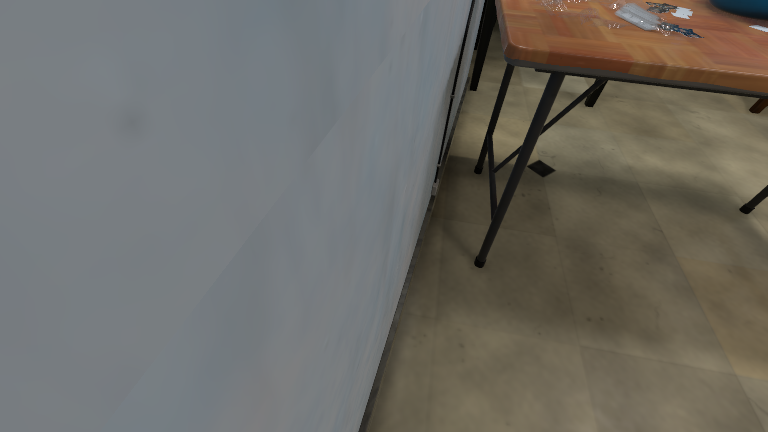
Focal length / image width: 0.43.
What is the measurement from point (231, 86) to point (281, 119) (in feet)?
0.101

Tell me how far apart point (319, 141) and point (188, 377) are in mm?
110

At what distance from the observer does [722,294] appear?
3.794 feet

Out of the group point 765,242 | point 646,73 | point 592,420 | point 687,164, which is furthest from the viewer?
point 687,164

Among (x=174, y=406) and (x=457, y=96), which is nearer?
(x=174, y=406)

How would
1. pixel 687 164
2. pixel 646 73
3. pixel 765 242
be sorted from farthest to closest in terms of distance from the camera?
pixel 687 164
pixel 765 242
pixel 646 73

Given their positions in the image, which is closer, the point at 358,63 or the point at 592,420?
the point at 358,63

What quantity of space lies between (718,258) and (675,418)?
2.344 feet

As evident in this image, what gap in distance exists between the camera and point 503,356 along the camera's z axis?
977 millimetres

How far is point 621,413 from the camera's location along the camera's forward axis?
34.96 inches

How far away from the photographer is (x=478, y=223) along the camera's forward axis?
1333mm

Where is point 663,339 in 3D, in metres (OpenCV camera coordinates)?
(0.844, 0.373, 1.035)

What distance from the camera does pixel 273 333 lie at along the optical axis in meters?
0.170

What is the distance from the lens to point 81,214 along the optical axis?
6.6 centimetres

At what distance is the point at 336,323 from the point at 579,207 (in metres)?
1.418

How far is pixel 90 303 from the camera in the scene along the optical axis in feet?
0.237

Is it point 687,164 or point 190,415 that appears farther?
point 687,164

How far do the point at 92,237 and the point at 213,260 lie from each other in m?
0.041

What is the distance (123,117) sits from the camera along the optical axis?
7.0 cm

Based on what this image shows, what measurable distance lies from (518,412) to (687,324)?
65.7cm

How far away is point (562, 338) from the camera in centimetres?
102.2

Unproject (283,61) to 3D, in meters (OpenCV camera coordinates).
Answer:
(-0.035, -0.054, 0.120)

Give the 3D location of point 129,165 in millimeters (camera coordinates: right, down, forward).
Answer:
(-54, -11, 73)
